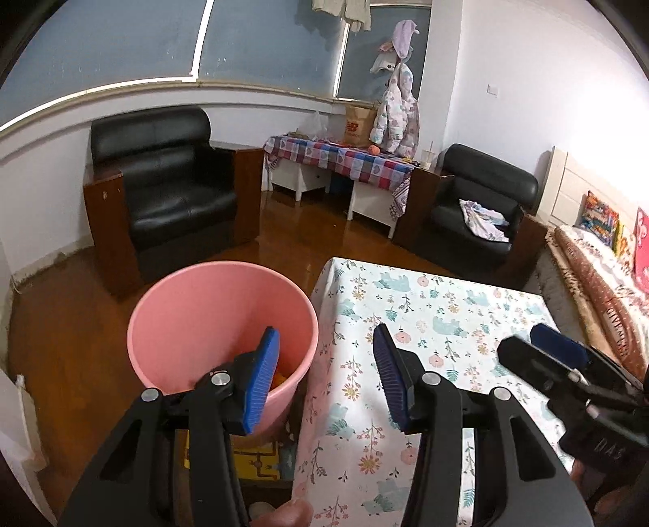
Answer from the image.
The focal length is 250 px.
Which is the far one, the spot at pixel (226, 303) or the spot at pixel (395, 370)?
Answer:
The spot at pixel (226, 303).
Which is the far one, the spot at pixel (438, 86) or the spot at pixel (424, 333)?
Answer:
The spot at pixel (438, 86).
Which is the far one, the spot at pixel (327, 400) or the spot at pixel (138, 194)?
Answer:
The spot at pixel (138, 194).
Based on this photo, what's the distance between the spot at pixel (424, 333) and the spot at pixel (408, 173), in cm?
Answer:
133.8 centimetres.
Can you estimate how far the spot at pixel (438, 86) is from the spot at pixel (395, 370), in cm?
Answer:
223.3 centimetres.
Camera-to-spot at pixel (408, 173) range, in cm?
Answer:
142.8 centimetres.
